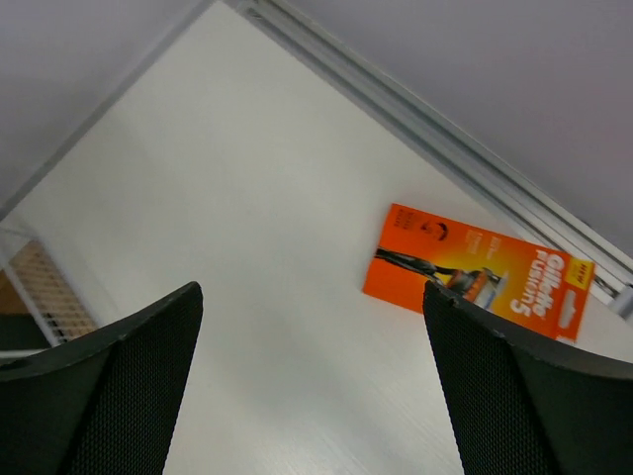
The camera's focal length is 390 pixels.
the shelf seen at (40, 277) depth from viewpoint	465 millimetres
depth separation point (604, 237) to point (251, 82)	103 millimetres
line length the shelf seen at (40, 277) to point (251, 82)	357 millimetres
